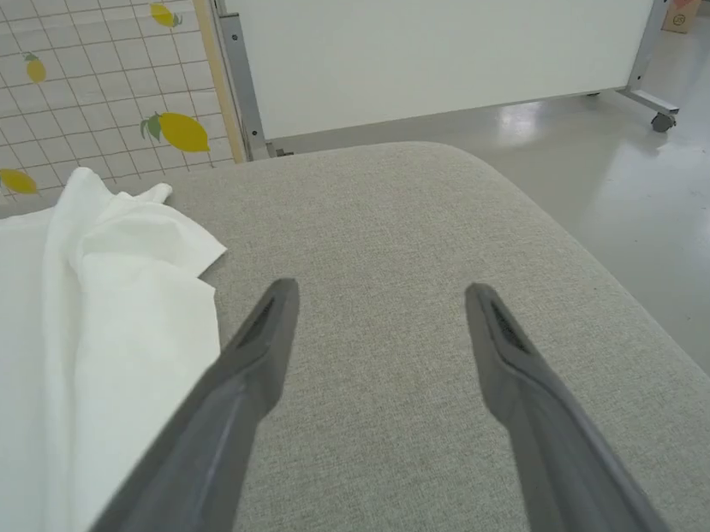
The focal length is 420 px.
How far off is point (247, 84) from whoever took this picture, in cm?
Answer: 96.6 centimeters
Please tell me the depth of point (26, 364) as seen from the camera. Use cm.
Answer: 23.6 centimeters
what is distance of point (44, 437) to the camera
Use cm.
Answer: 20.4 centimeters
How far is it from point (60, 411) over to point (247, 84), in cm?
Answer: 90.7 centimeters
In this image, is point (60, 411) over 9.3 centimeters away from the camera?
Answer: Yes
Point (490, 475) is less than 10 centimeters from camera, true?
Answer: No
